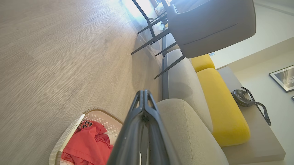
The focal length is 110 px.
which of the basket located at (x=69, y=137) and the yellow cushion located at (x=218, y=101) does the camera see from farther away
The yellow cushion
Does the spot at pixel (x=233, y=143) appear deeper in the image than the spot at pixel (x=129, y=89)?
Yep
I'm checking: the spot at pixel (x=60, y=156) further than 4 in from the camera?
Yep
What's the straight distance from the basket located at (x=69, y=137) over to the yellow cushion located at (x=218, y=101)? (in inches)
~65.9 in
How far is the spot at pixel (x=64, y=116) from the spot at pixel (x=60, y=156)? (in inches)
~8.4 in
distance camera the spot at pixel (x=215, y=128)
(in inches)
~50.4 in
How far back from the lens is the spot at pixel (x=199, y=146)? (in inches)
~20.6 in
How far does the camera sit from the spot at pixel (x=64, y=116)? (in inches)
~17.3 in
